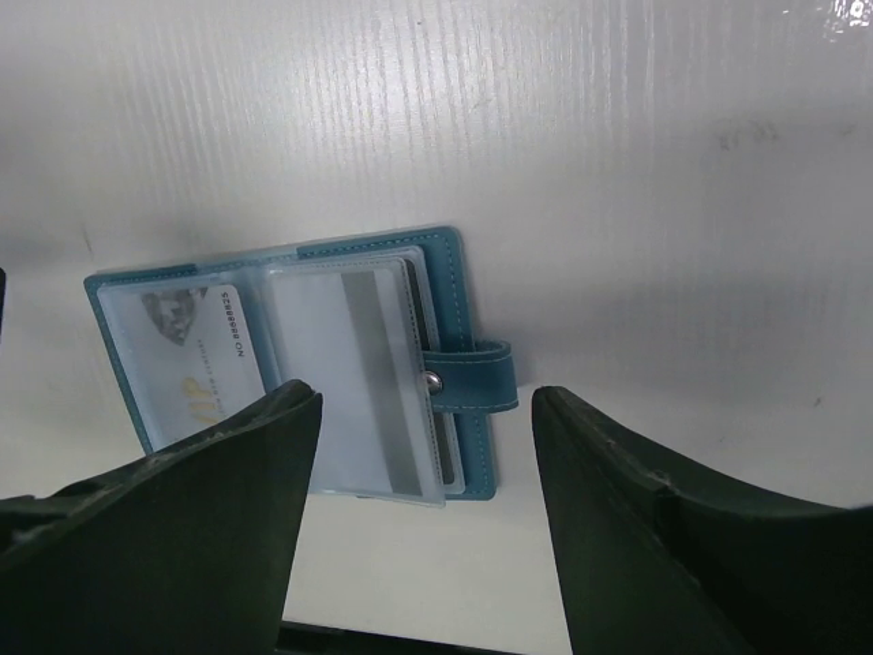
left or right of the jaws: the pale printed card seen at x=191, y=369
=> Easy: left.
